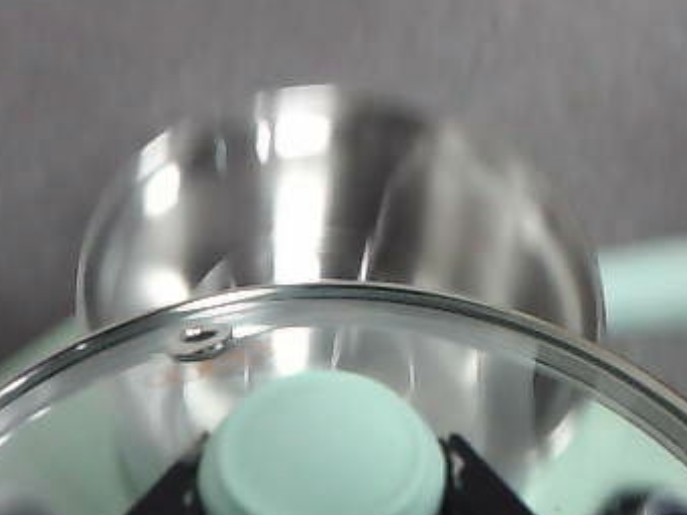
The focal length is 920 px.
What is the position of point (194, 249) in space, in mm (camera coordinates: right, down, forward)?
(-48, -3, 298)

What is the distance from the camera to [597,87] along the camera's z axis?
0.54m

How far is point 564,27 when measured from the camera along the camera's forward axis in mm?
572

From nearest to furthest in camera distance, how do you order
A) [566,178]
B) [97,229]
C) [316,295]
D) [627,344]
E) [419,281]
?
[316,295] → [97,229] → [419,281] → [627,344] → [566,178]

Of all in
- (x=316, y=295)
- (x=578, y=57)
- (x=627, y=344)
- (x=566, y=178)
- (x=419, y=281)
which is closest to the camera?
(x=316, y=295)

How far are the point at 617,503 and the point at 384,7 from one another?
0.35 meters

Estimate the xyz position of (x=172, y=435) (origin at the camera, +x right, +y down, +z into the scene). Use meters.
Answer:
(-0.032, 0.033, 0.172)

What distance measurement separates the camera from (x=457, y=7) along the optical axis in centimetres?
57.6

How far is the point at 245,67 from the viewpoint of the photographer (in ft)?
1.73

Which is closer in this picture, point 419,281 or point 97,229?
point 97,229

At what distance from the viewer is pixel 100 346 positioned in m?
0.17

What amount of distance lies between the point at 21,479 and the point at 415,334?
78mm

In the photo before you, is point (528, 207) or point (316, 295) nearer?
point (316, 295)

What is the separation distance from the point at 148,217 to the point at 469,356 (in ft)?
0.44

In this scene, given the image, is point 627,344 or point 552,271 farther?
point 627,344

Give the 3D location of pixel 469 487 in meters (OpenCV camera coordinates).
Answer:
(0.014, 0.026, 0.103)

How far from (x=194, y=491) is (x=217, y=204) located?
0.673 ft

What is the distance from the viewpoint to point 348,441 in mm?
104

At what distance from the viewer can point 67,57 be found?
52.2cm

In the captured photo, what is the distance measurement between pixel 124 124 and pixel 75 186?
4.9 cm

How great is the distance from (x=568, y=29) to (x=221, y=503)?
1.724 feet

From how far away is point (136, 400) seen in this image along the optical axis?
0.17 meters

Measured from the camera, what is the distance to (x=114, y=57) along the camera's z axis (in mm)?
525
